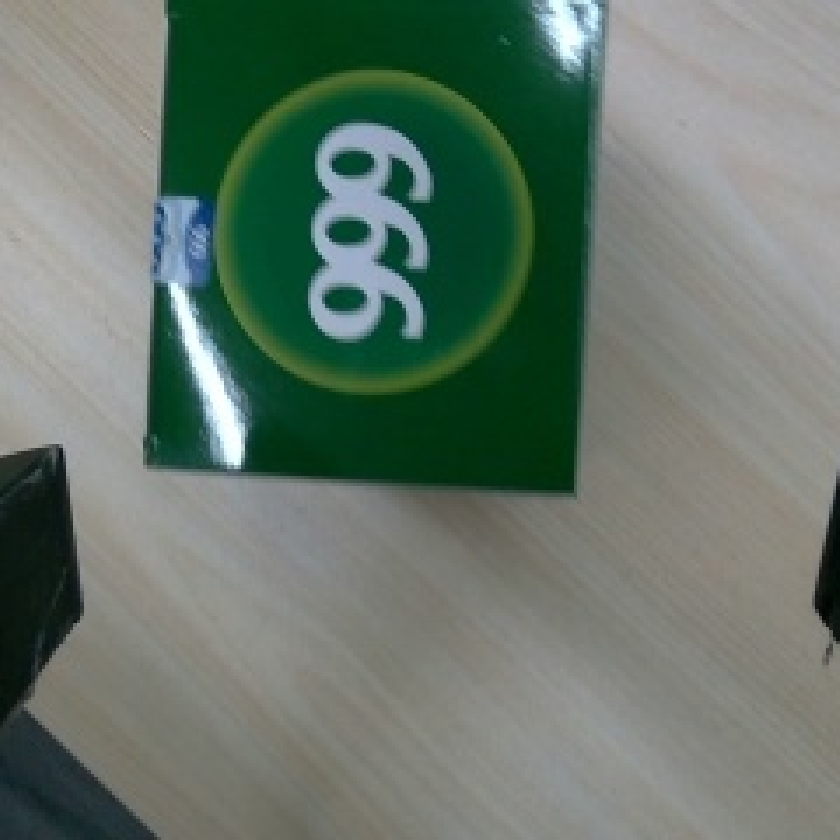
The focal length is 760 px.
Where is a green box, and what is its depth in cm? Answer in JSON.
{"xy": [369, 271], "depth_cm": 11.3}
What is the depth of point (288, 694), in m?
0.210
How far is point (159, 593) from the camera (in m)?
0.212
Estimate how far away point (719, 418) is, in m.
0.197
